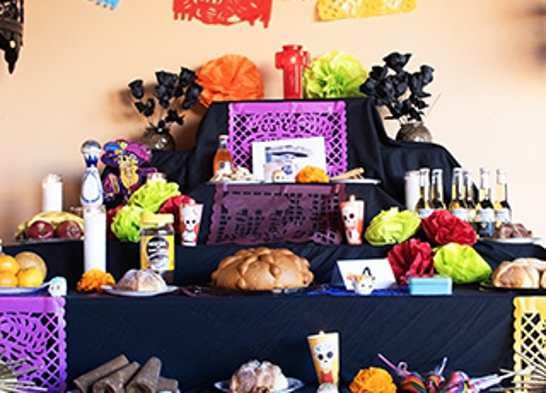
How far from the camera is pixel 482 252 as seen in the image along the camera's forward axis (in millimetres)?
2924

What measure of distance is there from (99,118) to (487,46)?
66.3 inches

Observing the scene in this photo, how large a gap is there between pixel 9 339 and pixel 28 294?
0.45 feet

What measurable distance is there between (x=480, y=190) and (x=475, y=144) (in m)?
0.52

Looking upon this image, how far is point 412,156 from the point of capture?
10.8 feet

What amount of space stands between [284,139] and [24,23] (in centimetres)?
131

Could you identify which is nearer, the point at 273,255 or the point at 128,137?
the point at 273,255

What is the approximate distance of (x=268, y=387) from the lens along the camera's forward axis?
231 cm

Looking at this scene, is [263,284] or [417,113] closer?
[263,284]

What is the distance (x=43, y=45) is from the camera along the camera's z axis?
3.81 m

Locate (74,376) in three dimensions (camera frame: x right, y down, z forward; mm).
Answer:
(-561, 509, 2524)

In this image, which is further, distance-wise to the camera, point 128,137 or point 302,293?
point 128,137

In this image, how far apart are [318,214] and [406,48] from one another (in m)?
1.06

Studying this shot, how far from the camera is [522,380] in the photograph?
7.88 ft

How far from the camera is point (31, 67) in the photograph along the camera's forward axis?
3.81 m

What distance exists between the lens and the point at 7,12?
3325 mm

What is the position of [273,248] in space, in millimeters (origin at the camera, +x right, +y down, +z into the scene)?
(4, 166, 2823)

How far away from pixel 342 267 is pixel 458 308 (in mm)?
378

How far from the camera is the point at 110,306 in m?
2.50

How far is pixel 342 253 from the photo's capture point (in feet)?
9.28

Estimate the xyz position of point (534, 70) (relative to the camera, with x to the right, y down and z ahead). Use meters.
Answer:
(1.11, -0.53, 3.68)
